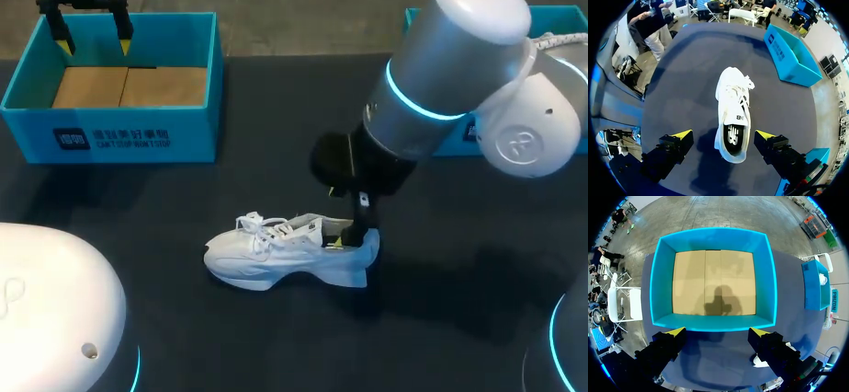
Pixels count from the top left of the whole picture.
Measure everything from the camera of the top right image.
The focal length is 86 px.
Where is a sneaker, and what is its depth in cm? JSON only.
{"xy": [732, 102], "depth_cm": 19.4}
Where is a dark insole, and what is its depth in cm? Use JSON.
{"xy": [734, 139], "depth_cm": 18.1}
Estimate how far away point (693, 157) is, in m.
0.231
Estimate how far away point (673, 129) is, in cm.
25.4
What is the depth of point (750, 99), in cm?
30.5
